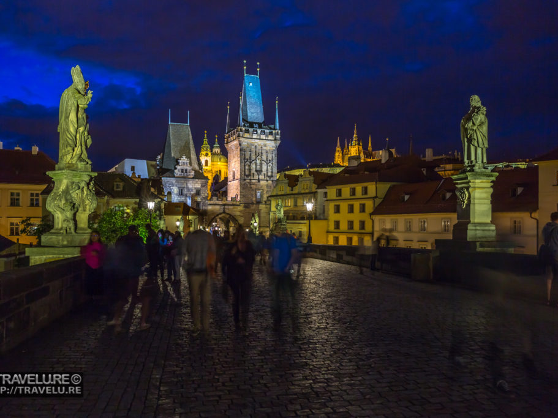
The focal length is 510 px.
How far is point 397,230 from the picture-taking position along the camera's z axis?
51581 mm

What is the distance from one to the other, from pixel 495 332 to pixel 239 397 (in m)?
4.75

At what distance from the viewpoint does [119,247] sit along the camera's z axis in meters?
8.50

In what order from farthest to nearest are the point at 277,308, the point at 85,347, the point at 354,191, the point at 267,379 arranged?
1. the point at 354,191
2. the point at 277,308
3. the point at 85,347
4. the point at 267,379

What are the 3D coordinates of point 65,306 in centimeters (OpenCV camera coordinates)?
(-408, 188, 960)

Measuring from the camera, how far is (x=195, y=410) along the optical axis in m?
4.72

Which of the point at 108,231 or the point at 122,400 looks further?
the point at 108,231

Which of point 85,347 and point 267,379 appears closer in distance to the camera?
point 267,379

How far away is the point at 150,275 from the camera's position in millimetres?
8943

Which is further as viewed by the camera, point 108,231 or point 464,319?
point 108,231

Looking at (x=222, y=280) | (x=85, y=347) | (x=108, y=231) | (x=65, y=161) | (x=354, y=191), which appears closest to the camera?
(x=85, y=347)

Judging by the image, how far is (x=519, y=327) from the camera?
8.27 metres

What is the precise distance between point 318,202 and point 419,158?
14.3m

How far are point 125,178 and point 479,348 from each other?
60525 millimetres

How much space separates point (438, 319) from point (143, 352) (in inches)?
205

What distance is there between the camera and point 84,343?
7.12m

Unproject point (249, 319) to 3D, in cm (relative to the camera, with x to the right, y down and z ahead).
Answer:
(-54, 202, 919)

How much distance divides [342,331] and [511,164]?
76.5 metres

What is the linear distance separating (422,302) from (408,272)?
5.96 meters

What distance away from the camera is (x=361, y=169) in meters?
68.7

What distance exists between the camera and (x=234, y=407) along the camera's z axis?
4786 millimetres

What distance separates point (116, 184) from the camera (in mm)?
60641

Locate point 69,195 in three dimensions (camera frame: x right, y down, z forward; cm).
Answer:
(-515, -33, 1234)
